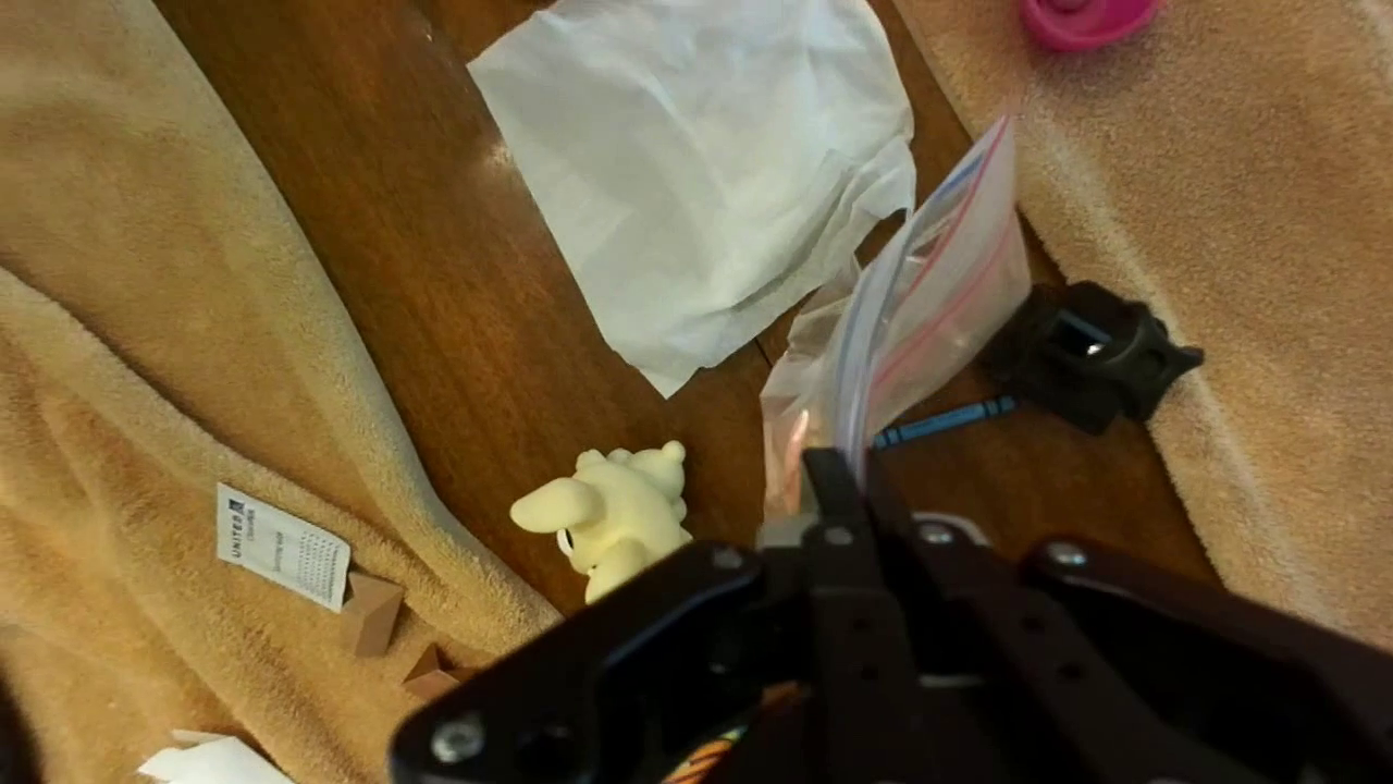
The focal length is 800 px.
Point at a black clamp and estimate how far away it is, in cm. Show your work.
Position in the image: (1081, 355)
Edges: (1050, 409), (1136, 301)
Size in pixels = √((1136 - 1050)² + (409 - 301)²) = 138 px
True size ≈ 5.6 cm
Depth = focal length · true size / size in pixels = 800 · 5.6 / 138 = 32.5 cm
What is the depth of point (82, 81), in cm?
43.5
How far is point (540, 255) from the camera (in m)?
0.425
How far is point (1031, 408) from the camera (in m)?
0.403
